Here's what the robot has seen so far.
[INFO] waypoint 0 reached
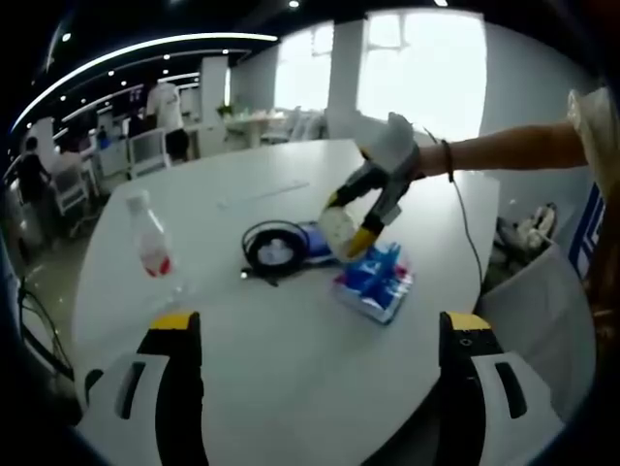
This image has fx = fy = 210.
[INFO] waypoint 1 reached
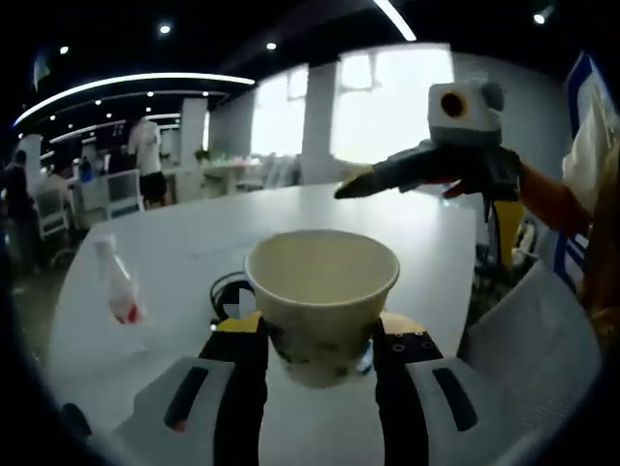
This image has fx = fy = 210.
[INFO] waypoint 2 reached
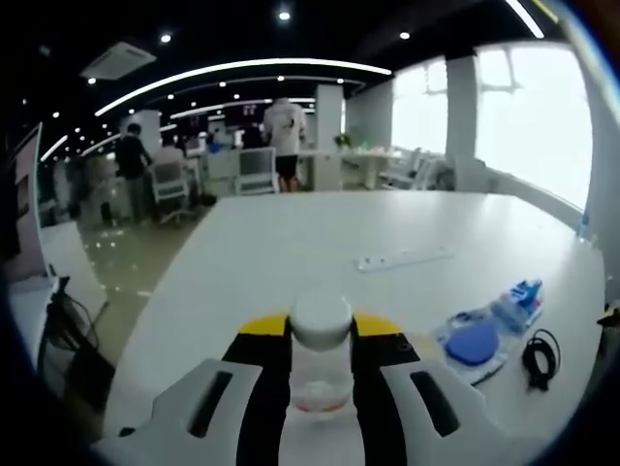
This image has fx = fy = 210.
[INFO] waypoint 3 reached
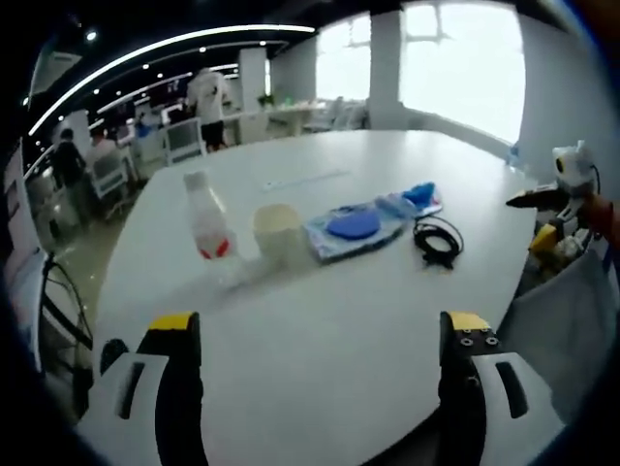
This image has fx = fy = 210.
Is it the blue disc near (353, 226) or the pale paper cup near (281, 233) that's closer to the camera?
pale paper cup
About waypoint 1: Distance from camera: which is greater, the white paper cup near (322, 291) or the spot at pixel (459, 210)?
spot at pixel (459, 210)
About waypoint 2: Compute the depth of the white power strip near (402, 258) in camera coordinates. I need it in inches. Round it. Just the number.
18
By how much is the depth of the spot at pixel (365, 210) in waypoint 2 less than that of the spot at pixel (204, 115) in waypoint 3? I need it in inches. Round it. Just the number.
48
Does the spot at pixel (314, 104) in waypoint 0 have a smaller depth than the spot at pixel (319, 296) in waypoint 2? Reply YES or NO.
NO
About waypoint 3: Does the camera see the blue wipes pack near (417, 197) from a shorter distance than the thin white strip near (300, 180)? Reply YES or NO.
YES
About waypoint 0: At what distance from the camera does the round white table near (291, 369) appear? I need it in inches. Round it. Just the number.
8
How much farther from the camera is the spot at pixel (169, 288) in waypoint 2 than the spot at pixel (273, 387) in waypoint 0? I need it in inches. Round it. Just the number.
6
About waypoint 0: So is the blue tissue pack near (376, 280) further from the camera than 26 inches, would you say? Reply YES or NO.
NO
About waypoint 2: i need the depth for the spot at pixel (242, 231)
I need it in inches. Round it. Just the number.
23
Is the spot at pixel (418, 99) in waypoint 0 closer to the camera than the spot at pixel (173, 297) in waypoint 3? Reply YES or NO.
NO
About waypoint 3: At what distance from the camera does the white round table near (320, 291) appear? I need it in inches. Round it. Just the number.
11
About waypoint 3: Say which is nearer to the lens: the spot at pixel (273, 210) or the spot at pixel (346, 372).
spot at pixel (346, 372)
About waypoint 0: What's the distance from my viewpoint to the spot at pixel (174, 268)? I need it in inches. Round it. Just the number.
9
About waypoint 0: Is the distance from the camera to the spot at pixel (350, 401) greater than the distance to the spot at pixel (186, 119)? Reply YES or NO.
NO
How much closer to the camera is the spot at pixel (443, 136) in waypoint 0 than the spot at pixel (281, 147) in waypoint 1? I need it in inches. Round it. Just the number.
73
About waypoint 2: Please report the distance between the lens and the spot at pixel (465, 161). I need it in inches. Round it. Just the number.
47
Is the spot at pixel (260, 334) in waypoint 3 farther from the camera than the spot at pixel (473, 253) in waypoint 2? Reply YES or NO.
NO
